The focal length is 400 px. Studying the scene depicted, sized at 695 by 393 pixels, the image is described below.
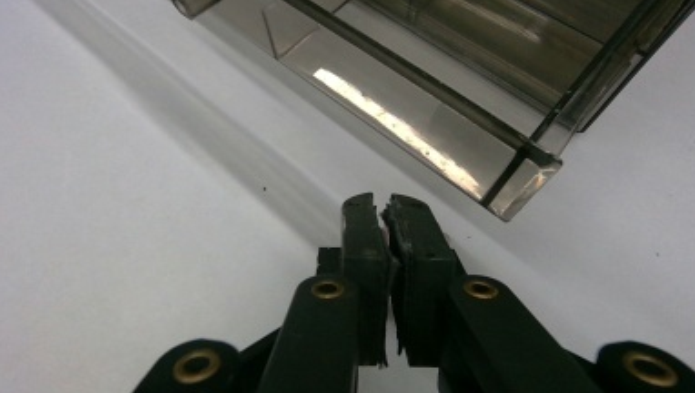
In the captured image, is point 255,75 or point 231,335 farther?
point 255,75

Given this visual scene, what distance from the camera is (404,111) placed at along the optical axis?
0.278ft

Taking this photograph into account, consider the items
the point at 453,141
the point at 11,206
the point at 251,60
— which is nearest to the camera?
the point at 453,141

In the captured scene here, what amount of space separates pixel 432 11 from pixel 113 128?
0.442 feet

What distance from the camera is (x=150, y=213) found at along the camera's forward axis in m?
0.129

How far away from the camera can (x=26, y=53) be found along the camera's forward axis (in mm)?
161

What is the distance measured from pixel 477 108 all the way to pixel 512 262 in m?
0.068

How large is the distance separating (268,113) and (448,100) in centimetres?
8.9

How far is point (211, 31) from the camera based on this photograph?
0.166 metres

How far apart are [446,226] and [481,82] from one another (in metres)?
0.064

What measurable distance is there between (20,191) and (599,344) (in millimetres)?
188

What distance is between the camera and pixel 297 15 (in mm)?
88

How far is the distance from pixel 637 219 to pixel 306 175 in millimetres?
110

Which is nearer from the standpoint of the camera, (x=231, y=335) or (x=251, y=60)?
(x=231, y=335)

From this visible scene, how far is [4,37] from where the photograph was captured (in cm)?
16.5

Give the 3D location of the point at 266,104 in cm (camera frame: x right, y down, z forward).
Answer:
(-3.0, -3.4, 14.9)

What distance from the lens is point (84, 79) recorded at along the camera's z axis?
0.155m

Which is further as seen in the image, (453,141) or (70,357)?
(70,357)

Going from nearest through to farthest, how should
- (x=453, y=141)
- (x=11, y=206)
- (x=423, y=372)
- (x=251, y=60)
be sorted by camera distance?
(x=453, y=141) < (x=423, y=372) < (x=11, y=206) < (x=251, y=60)

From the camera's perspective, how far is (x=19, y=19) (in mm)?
170

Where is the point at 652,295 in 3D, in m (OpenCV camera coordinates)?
(0.091, 0.030, 0.117)

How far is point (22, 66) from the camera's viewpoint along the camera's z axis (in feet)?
0.519

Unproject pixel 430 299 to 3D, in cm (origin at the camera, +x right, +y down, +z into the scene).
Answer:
(1.4, 1.7, 6.7)
